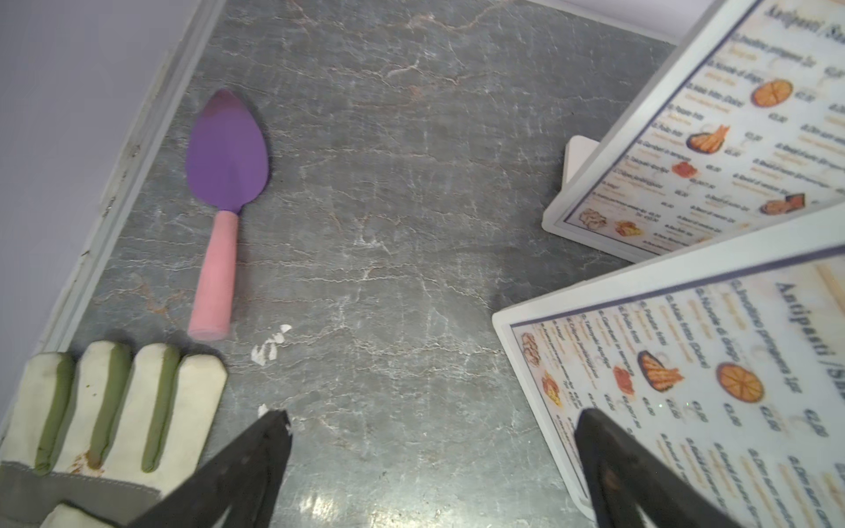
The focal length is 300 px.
**Question:** Which side edge, right or left, could the cream glove at pixel (114, 403) reach only after the longer sideways trip?
**Answer:** right

**Question:** Suppose the picture is rotated 360 degrees. Which side of the gripper would the purple trowel at pixel (227, 150) then be on, left or right?
**Answer:** left

**Question:** In standard image coordinates, where y grows downward, which of the cream glove at pixel (114, 403) or the purple trowel at pixel (227, 150) has the smaller y value?
**Answer:** the purple trowel

